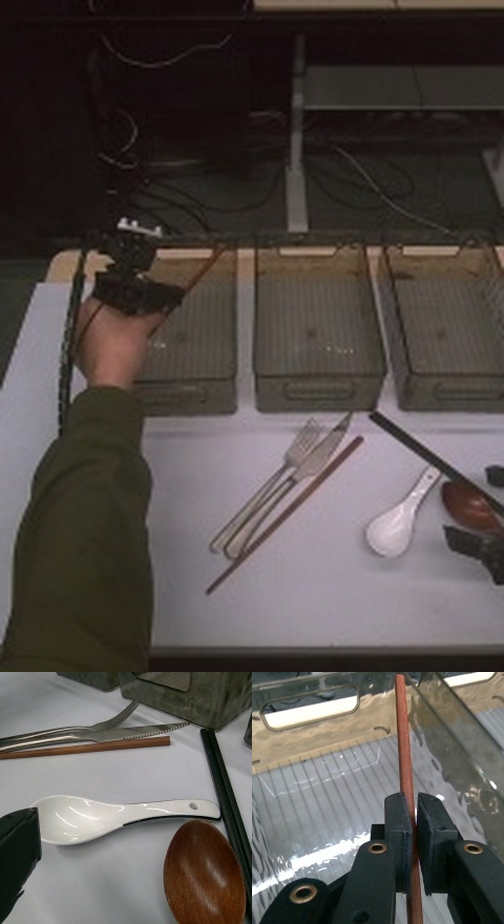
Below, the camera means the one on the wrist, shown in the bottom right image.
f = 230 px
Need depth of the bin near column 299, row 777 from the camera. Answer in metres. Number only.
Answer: 0.222
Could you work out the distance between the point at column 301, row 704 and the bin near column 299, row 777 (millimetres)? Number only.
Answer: 67
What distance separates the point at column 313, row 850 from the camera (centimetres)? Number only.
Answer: 19.0
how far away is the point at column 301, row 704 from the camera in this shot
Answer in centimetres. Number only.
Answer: 21.3
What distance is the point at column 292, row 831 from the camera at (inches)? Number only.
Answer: 7.8
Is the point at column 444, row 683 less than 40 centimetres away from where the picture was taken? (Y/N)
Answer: Y
